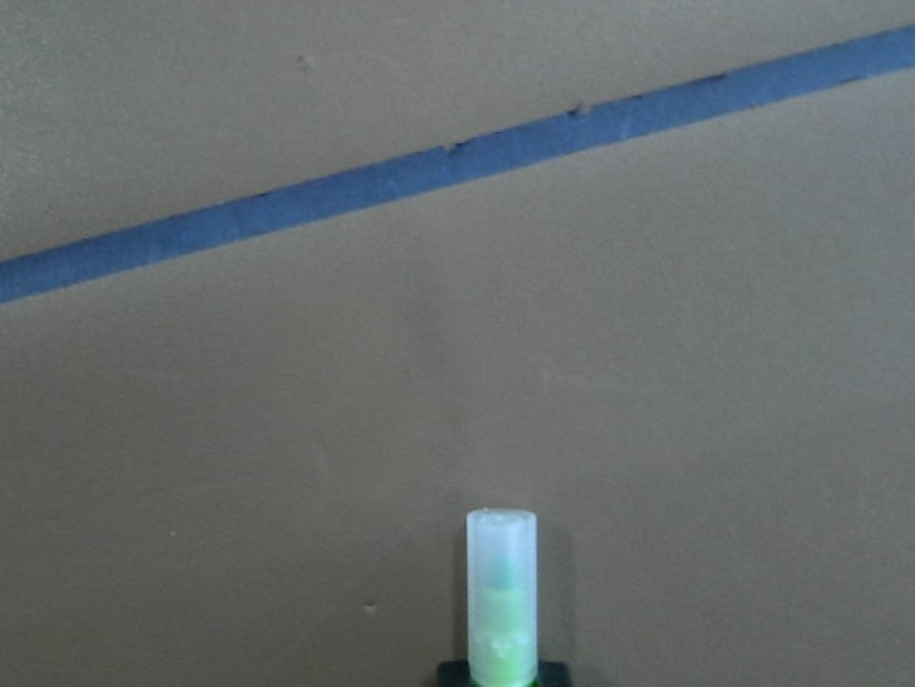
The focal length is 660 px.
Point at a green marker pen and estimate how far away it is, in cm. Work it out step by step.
Position in the image: (501, 536)
Edge pixels: (468, 598), (535, 598)
Apparent size = 535 - 468 = 67 px
True size ≈ 1.5 cm
Depth = focal length · true size / apparent size = 660 · 1.5 / 67 = 14.8 cm
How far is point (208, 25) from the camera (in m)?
0.16
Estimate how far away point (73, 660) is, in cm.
15.9
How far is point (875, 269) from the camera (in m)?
0.16
